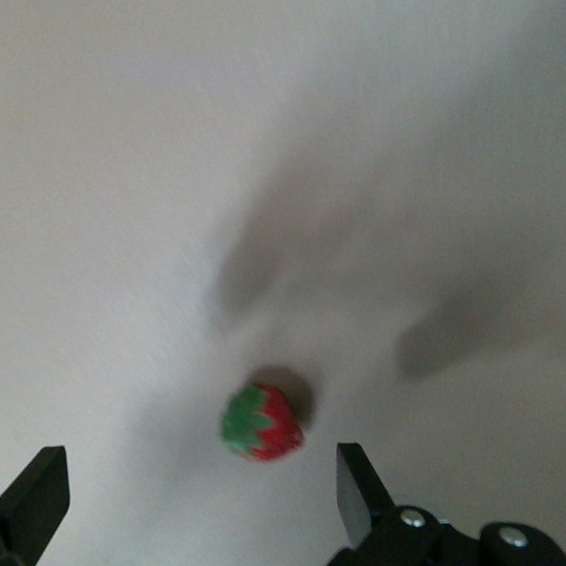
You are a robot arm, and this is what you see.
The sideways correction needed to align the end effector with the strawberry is 0.9 inches right.
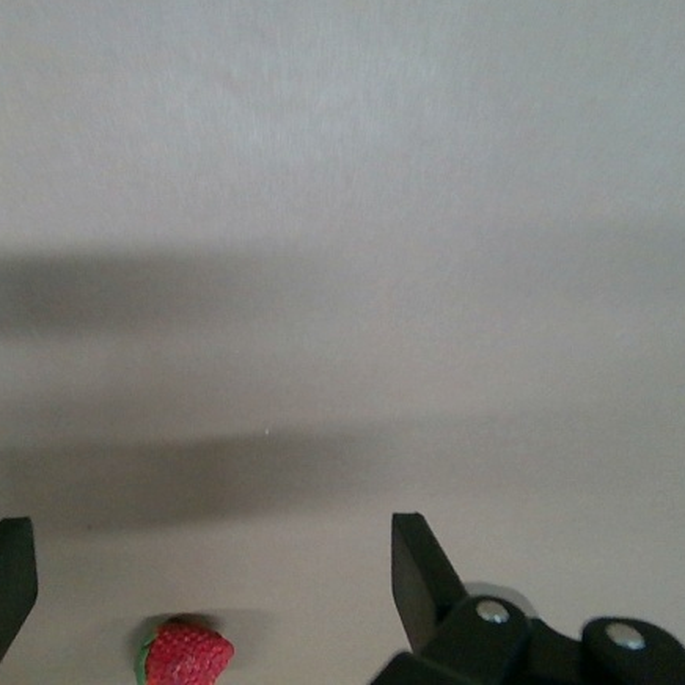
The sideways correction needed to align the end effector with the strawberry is 0.6 inches left.
